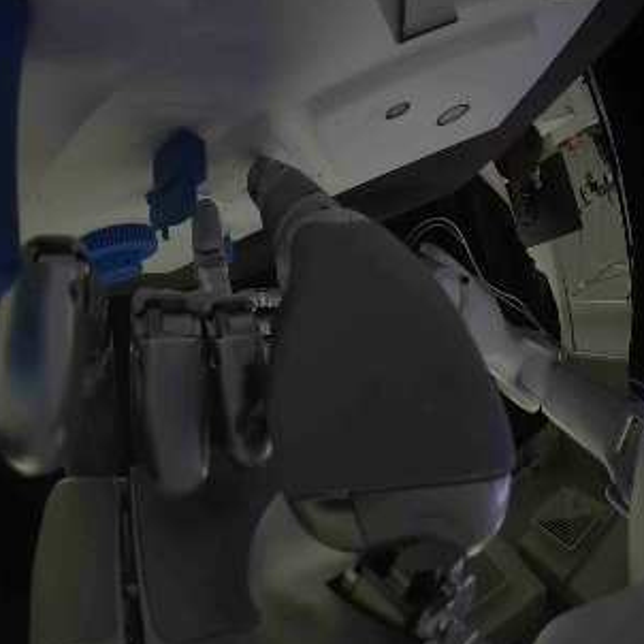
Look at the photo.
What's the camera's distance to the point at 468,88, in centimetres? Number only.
12.2
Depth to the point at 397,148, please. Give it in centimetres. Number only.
18.6
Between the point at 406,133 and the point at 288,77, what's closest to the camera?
point at 288,77
